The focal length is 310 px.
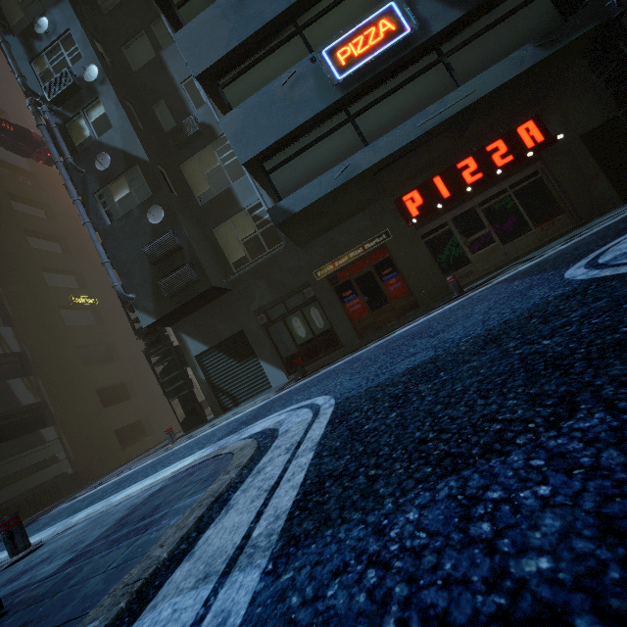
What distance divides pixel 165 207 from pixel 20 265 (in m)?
16.1

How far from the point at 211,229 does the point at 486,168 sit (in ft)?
32.2

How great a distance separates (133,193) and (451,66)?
10577 mm

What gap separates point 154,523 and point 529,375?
298cm

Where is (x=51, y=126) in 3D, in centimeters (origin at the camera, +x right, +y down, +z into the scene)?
(-931, -663, 1113)

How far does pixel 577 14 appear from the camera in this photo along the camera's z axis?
7.18 m

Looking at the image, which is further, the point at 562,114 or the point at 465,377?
the point at 562,114

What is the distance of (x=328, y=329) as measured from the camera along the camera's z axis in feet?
38.0

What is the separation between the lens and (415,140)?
797 cm

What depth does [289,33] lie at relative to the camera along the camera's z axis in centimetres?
874

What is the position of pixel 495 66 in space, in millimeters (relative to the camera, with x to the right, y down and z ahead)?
(4348, -5918, 7500)

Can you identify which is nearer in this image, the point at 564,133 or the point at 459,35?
the point at 459,35

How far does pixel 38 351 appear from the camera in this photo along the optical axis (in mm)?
18109

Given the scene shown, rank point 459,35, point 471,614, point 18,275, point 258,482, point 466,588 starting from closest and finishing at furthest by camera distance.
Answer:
point 471,614 → point 466,588 → point 258,482 → point 459,35 → point 18,275

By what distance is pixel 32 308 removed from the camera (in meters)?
19.1

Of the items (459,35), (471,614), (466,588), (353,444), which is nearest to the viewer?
(471,614)

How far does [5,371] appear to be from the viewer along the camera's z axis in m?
16.5

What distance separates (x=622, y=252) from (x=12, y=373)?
23.9 meters

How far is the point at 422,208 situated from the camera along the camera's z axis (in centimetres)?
1041

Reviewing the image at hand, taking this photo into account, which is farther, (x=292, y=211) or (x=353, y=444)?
(x=292, y=211)

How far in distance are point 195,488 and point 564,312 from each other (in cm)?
355

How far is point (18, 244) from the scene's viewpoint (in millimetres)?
20344

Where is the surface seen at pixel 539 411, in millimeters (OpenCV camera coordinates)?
(912, 397, 1266)
